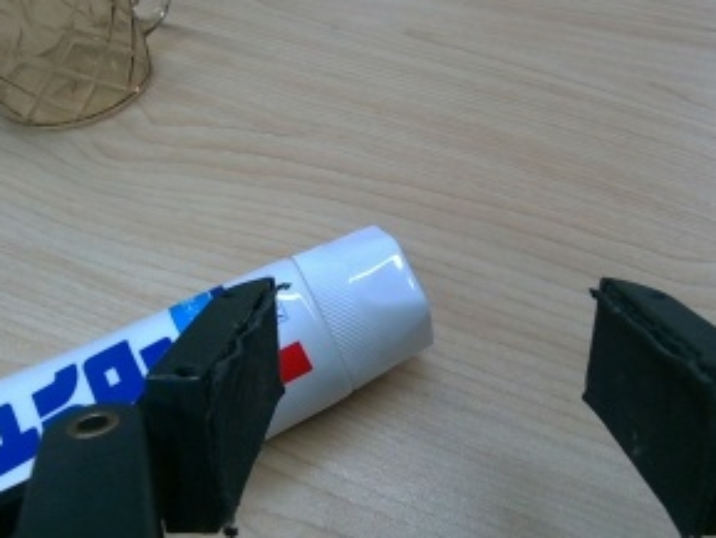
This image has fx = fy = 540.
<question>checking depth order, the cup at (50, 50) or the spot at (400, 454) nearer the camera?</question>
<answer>spot at (400, 454)</answer>
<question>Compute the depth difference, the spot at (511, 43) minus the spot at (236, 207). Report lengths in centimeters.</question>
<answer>5.5</answer>
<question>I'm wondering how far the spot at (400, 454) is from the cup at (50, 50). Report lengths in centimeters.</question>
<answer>20.2</answer>
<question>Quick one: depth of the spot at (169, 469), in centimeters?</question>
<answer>6.8</answer>
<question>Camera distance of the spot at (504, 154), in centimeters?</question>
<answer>20.9</answer>
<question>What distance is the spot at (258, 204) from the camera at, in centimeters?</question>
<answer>20.1</answer>
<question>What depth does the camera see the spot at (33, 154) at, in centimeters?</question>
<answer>22.6</answer>
